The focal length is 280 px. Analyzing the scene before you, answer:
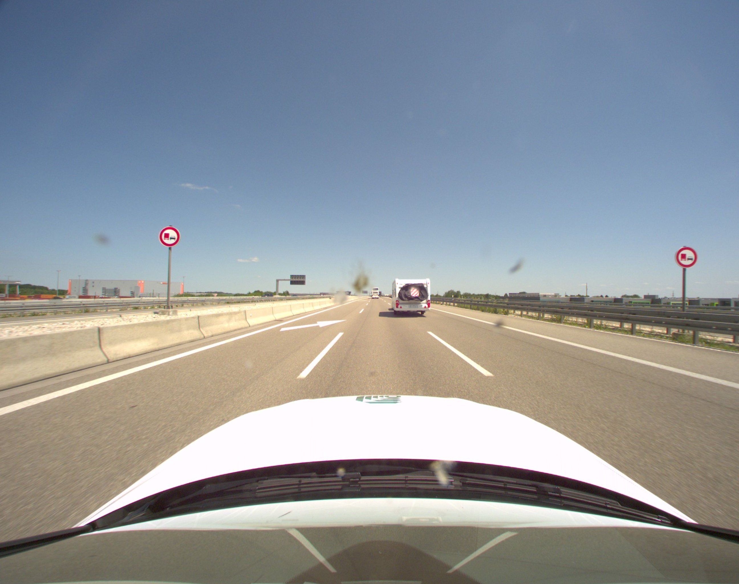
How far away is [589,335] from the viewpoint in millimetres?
9816

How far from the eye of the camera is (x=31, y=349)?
5.09m

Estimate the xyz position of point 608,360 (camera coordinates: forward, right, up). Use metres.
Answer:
(6.16, 5.22, -1.54)

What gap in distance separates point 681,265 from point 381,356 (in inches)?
447

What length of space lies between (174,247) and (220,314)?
3.03m

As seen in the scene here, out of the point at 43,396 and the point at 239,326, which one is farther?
the point at 239,326

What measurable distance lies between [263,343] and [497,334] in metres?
8.21

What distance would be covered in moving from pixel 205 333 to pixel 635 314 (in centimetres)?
1603

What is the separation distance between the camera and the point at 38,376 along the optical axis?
16.5ft

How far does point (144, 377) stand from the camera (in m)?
5.17

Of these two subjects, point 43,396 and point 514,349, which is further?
point 514,349

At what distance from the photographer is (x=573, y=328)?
38.2 feet

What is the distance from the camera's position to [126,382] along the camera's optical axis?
493 cm

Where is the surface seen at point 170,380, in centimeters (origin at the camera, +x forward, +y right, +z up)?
(498, -368, -160)

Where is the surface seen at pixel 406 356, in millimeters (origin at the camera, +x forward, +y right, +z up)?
(6561, 755, -1560)

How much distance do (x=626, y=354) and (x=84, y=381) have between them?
1148 centimetres

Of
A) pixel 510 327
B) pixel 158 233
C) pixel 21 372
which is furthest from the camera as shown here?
pixel 510 327

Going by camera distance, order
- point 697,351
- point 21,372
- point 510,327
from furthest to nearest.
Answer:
point 510,327 → point 697,351 → point 21,372

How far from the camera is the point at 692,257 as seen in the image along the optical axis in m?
9.75

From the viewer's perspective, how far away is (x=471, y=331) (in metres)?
10.9

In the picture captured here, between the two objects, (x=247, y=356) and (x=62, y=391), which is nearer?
(x=62, y=391)

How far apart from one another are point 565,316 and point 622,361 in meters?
11.2

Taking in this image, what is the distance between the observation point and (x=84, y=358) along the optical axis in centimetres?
589
